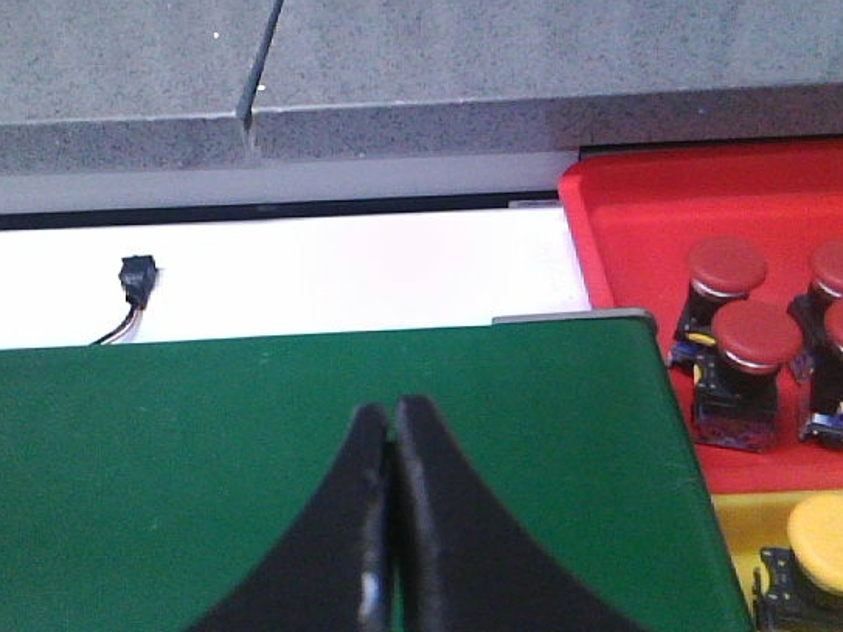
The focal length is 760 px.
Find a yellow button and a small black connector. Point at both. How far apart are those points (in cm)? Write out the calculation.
Yellow button: at (837, 534), depth: about 27.7 cm
Small black connector: at (137, 277), depth: about 50.2 cm
Difference across the image: about 33.6 cm
Depth difference = 50.2 - 27.7 = 22.5 cm
Total distance = sqrt(difference across the image^2 + depth difference^2) = sqrt(33.6^2 + 22.5^2) = 40.4 cm
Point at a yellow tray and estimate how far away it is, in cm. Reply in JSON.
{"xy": [752, 517], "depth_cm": 34.1}
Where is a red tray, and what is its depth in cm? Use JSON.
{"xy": [786, 196], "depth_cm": 52.4}
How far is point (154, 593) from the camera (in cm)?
29.1
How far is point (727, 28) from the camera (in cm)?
52.3
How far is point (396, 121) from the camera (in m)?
0.49
